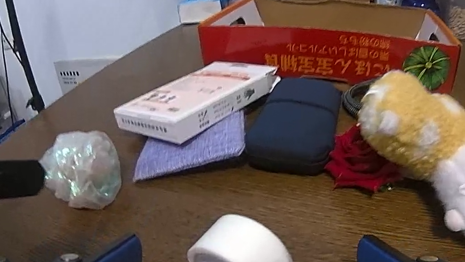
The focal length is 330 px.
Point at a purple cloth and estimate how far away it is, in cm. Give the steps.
Location: (189, 148)
Endpoints: (137, 159), (245, 132)
Size in pixels = √((245 - 137)² + (159 - 132)²) = 111 px
Real size ≈ 9.7 cm
Distance from the camera = focal length · real size / size in pixels = 330 · 9.7 / 111 = 28.8 cm
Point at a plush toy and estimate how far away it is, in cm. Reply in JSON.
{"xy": [429, 144], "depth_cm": 18.6}
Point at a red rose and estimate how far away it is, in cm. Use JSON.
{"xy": [362, 162], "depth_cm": 22.9}
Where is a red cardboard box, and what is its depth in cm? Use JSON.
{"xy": [328, 55], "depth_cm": 37.2}
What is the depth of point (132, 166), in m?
0.287
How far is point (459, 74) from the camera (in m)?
0.424
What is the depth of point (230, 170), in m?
0.273
